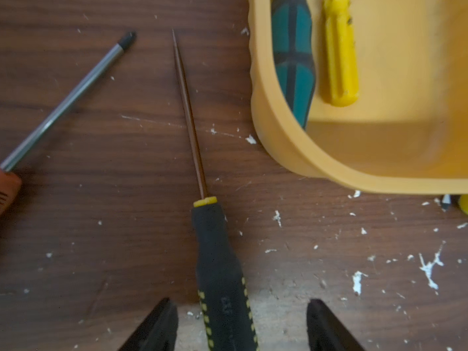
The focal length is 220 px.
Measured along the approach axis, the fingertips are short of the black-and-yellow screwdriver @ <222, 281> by 13mm.
